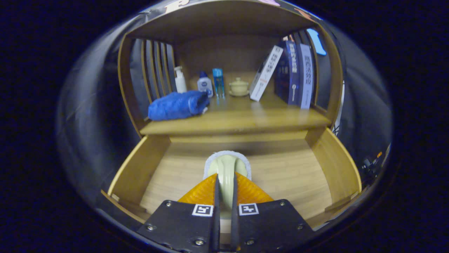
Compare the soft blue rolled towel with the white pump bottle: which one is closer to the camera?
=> soft blue rolled towel
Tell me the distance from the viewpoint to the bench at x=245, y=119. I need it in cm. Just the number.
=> 26.6
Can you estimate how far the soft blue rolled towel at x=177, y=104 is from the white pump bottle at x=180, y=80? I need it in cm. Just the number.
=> 22.3
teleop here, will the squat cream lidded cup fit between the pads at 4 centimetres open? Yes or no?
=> no
